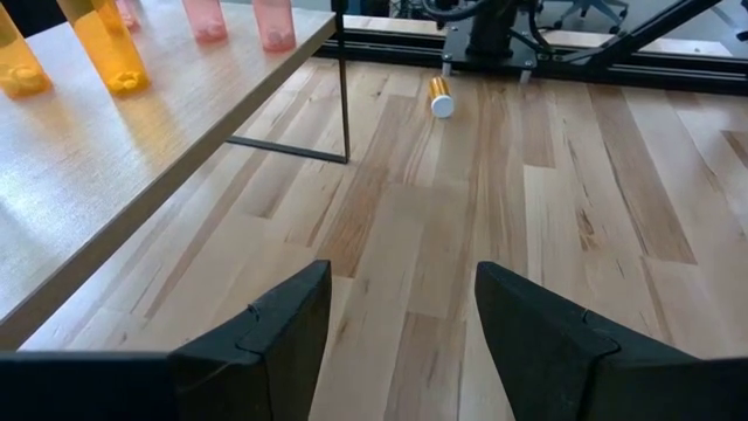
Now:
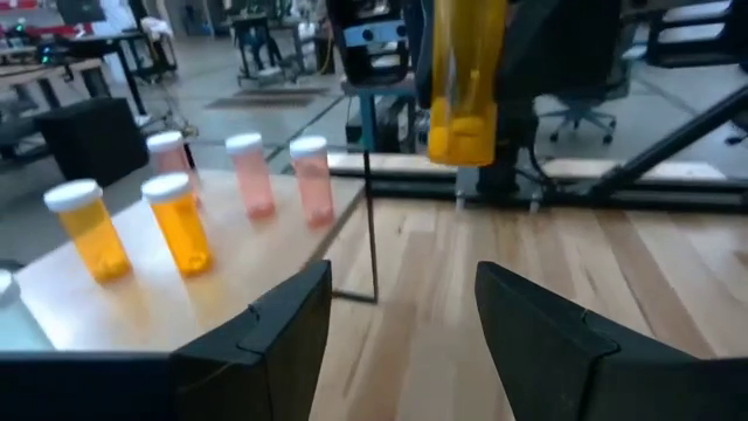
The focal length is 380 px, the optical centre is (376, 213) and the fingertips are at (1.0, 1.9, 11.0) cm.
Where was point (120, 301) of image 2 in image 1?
[37, 116]
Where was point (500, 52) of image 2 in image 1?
out of view
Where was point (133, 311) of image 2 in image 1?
[52, 126]
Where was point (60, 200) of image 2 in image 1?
out of view
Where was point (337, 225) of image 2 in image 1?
[298, 52]
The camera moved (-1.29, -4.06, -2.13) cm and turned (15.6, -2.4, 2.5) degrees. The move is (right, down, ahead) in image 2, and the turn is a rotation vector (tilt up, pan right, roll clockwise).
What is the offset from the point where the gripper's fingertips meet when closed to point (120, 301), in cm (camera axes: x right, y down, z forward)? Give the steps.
In image 1: (37, 116)
Lens distortion: small
Without the rotation = (37, 116) rotated by (-15.6, 2.4, -2.5) degrees = (71, 236)
Parallax in y = 236 - 301 = -65 px
Pixels from centre = 236 - 213 = 23 px
Depth = (focal length * move down - pixels from centre * move ahead) / parallax = (380 * (-4.06) - 23 * (-2.13)) / (-65) = (-1542.8 - (-48.99)) / (-65) = -1493.81 / (-65) = 23.0 cm
Right of the camera ~ -15.7 cm
Down from the camera ~ 5.3 cm
From the fingertips = (right, down, depth) - fingertips = (-15.7, 5.3, 23.0) - (1.0, 1.9, 11.0) = (-16.7, 3.4, 12.0) cm
If I closed now, would that point be between the fingertips? no
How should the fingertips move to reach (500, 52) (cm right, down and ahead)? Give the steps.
In image 1: out of view, so can't triangulate
Depth by eye ~ 10.7 cm
Right of the camera = (x - centre x) * depth / focal length = (500 - 376) * 10.7 / 380 = 3.5 cm
Down from the camera = (y - centre y) * depth / focal length = (52 - 213) * 10.7 / 380 = -4.5 cm
From the fingertips = (right, down, depth) - fingertips = (3.5, -4.5, 10.7) - (1.0, 1.9, 11.0) = (2.5, -6.4, -0.3) cm
If I closed now, would that point be between the fingertips? no
